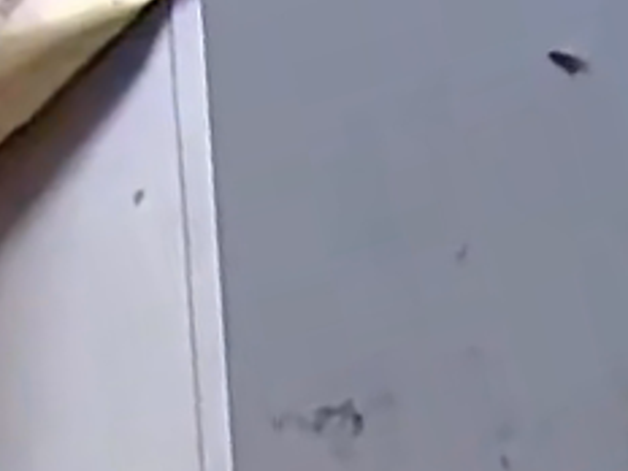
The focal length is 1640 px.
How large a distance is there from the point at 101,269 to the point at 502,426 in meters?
0.688

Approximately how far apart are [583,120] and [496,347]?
0.218 feet

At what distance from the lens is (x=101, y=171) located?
3.421 feet

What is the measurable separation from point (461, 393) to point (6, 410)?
0.676 meters

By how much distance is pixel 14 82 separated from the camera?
1.015 meters

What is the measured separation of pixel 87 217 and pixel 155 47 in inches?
4.60

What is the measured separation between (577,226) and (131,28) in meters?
0.703

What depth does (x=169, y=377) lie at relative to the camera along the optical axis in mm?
1043

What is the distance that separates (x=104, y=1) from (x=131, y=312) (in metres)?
0.206

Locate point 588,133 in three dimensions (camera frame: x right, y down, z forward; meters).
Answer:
(0.069, -0.025, 0.410)

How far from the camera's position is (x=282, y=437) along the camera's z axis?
0.381 m

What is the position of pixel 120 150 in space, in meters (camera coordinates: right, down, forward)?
(-0.122, -0.054, 1.044)

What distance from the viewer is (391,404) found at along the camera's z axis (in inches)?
15.14

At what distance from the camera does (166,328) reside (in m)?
1.044

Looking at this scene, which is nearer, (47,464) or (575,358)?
(575,358)

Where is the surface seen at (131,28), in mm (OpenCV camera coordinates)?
(-117, -133, 1065)

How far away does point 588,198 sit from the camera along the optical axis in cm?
40.2

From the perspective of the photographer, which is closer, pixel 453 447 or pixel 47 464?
pixel 453 447

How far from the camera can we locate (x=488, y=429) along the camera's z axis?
378 mm

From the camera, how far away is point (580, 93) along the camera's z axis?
0.417 meters
